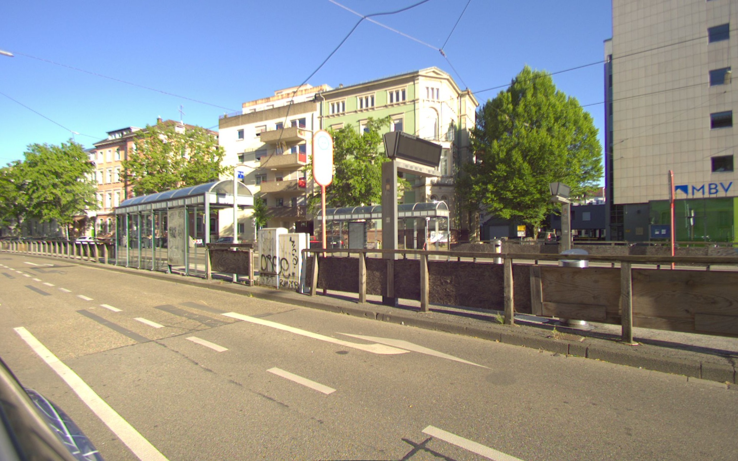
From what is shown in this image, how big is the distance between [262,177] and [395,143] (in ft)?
130

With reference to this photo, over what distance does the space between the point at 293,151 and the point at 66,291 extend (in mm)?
34808

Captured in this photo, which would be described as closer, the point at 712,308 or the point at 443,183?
the point at 712,308

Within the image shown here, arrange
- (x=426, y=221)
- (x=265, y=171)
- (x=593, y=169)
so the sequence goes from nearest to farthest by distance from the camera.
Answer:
(x=426, y=221) → (x=593, y=169) → (x=265, y=171)

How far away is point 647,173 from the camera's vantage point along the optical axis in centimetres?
3219

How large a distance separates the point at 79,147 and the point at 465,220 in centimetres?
5696

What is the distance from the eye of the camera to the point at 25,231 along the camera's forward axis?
236ft

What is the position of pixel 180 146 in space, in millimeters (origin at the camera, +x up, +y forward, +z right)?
(8816, 42019, -20066)

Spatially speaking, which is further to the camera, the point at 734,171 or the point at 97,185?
the point at 97,185

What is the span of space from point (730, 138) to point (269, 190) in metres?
40.2

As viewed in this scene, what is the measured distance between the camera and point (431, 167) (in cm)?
822

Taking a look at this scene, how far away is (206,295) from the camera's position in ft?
30.6

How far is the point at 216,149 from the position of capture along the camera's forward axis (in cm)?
4934

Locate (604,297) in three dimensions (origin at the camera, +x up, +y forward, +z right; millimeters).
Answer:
(-827, 4790, 3016)

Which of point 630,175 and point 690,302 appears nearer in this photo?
point 690,302

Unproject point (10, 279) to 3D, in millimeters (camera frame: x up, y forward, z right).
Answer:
(-1743, 13707, -12605)

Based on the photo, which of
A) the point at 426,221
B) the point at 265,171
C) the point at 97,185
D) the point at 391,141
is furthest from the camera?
the point at 97,185

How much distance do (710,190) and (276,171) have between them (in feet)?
124

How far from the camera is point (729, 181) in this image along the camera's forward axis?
1137 inches

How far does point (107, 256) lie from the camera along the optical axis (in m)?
18.0

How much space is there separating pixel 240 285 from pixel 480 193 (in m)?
23.8

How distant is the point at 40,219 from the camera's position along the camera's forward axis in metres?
62.3

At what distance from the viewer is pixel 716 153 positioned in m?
29.4
